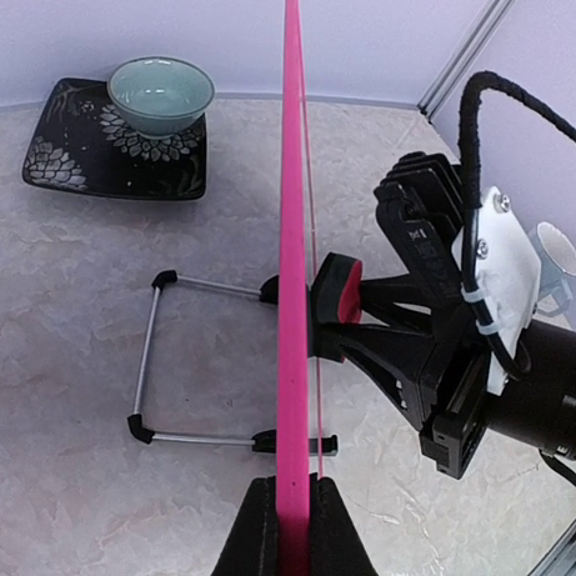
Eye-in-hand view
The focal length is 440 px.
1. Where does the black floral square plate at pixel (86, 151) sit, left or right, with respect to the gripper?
Left.
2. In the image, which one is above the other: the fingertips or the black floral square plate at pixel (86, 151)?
The black floral square plate at pixel (86, 151).
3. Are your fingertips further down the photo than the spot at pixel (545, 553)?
No.
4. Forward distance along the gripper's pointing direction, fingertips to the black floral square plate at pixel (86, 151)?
Approx. 15.4 in.
